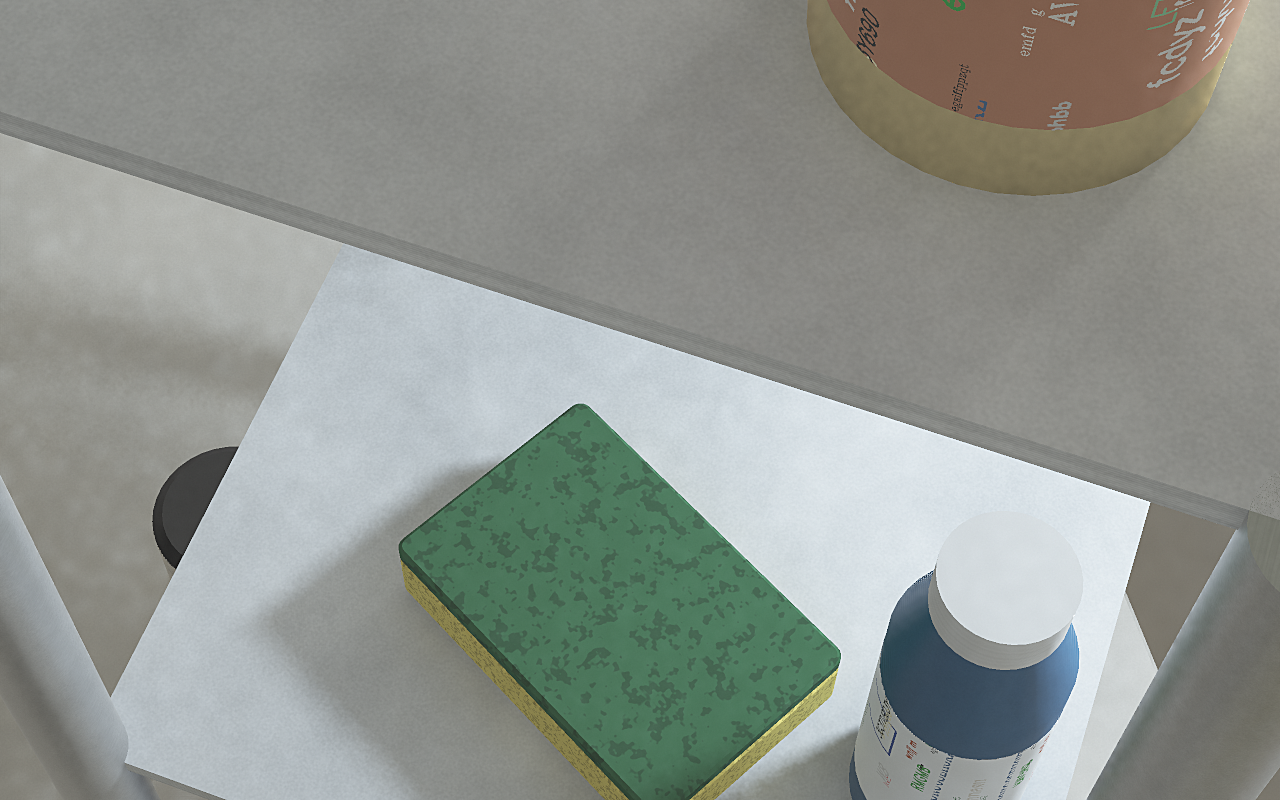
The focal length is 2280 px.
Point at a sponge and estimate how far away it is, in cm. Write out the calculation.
Location: (618, 616)
Edge pixels: (485, 474), (757, 761)
Apparent span = √((757 − 485)² + (761 − 474)²) = 395 px
Actual span ≈ 10.0 cm
Distance = focal length × actual span ÷ apparent span = 2280 × 10.0 ÷ 395 = 57.7 cm
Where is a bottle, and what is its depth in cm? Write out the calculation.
Location: (973, 667)
Edge pixels: (883, 641), (1070, 693)
Apparent span = √((1070 − 883)² + (693 − 641)²) = 194 px
Actual span ≈ 4.1 cm
Distance = focal length × actual span ÷ apparent span = 2280 × 4.1 ÷ 194 = 48.2 cm
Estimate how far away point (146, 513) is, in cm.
93.0
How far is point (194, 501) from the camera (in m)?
0.783
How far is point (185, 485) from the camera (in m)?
0.786
